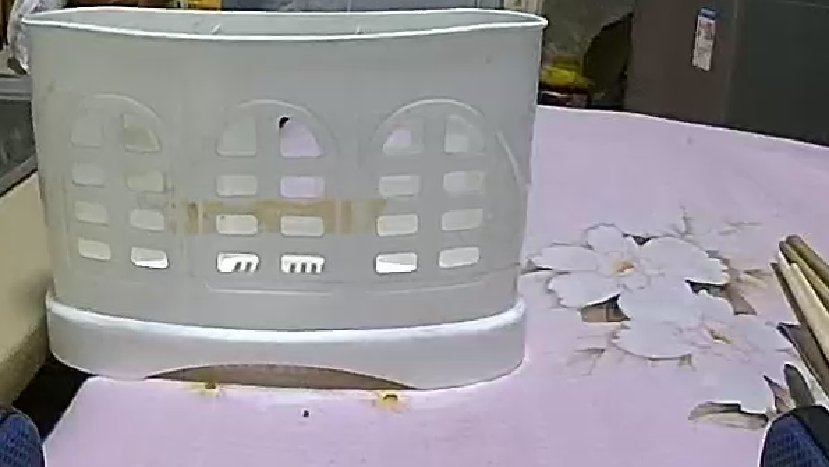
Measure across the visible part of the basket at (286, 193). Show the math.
True size: about 17.8 cm
Opposite edges: (43, 200), (529, 199)
Size in the image = sqrt((529 - 43)^2 + (200 - 199)^2) = 486 px
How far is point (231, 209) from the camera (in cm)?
28.4
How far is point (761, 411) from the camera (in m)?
0.288
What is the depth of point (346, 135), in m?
0.278
